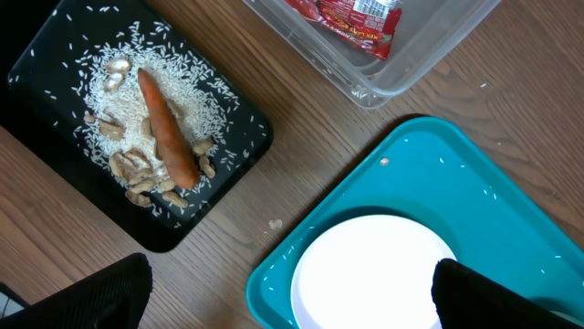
**Question:** Left or right: which way must the jaws travel to line up with the black tray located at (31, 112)?
**Answer:** Left.

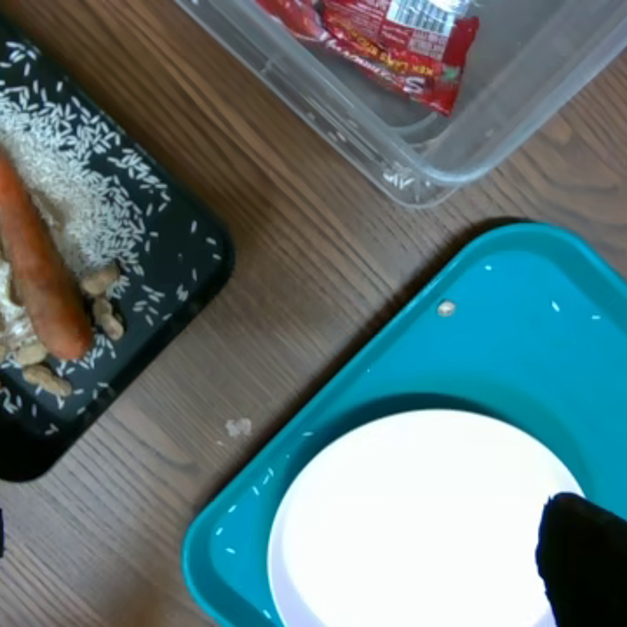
**Question:** Left or right: which way must the jaws travel to line up with the teal tray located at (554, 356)?
**Answer:** Right.

